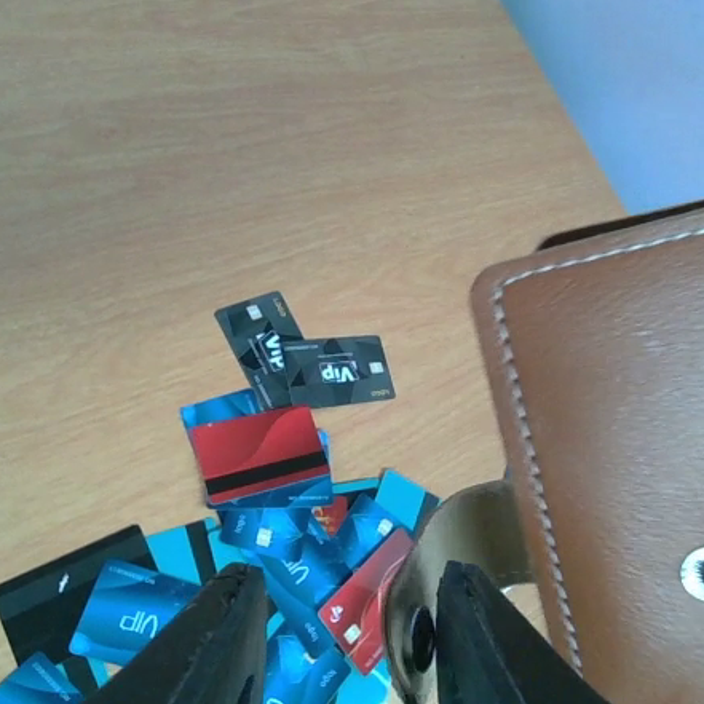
- What's the along-axis gap between the gripper tips and the blue card at (134, 601)? No need to be exact. Answer in a sentence.
- Moving straight along its axis, the tool tip reaches the level of the blue card at (134, 601) after 198 mm.
- Is the red VIP card at (262, 452) within a radius of 700 mm around the gripper fingertips? Return a boolean.
- true
- Left/right offset of the black card at (254, 324) with respect to the end effector? No need to be exact. Answer in a sentence.
- Measured left/right from the fingertips, the black card at (254, 324) sits 75 mm left.
